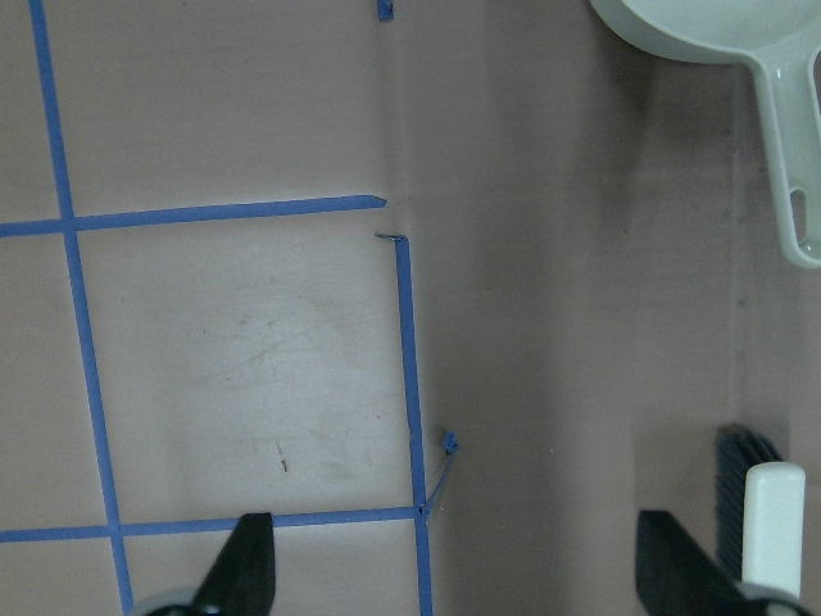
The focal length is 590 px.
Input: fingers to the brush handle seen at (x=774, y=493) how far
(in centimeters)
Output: 33.2 centimeters
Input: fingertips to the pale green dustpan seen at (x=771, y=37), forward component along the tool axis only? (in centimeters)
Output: 27.3 centimeters
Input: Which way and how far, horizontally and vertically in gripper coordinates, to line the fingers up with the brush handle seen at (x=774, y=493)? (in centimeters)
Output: right 22.5 centimeters, down 9.0 centimeters
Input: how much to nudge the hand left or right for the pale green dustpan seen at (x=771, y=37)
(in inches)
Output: right 9.1 inches
